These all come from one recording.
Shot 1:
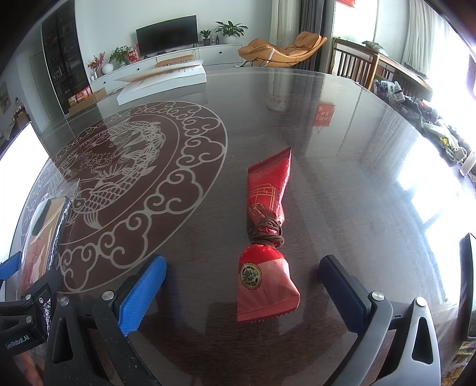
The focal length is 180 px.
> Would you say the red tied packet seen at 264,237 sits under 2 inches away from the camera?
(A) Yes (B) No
(B) No
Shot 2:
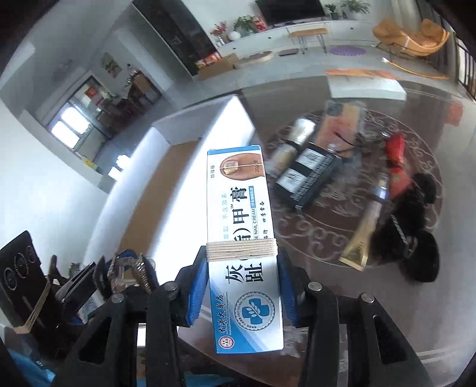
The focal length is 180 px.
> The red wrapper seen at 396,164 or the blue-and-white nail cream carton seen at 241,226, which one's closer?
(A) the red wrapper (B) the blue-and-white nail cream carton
(B) the blue-and-white nail cream carton
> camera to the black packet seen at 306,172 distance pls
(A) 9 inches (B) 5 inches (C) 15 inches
(A) 9 inches
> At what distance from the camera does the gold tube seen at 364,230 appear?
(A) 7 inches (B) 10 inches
(A) 7 inches
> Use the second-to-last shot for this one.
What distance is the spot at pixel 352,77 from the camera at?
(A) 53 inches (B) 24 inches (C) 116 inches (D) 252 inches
(A) 53 inches
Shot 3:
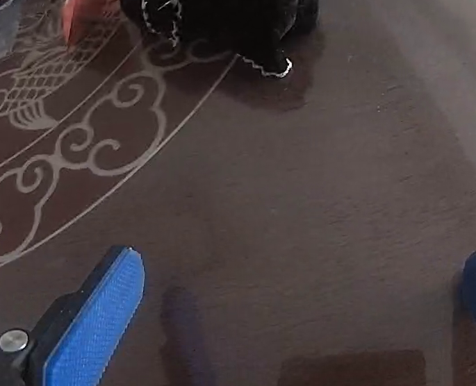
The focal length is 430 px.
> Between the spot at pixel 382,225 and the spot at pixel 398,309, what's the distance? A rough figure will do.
1 inch
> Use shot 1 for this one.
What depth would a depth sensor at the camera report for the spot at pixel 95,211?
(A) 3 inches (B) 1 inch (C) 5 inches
(C) 5 inches
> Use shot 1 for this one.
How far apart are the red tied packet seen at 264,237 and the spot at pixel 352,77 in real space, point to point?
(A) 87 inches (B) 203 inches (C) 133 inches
(A) 87 inches
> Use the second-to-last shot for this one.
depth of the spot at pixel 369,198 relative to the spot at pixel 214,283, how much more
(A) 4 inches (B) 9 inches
(A) 4 inches
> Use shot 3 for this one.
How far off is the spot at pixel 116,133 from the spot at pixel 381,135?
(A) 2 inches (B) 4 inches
(B) 4 inches
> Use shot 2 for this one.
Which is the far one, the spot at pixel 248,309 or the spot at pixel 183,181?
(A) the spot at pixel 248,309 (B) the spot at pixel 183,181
(B) the spot at pixel 183,181
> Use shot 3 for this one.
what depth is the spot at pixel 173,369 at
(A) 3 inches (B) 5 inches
(B) 5 inches
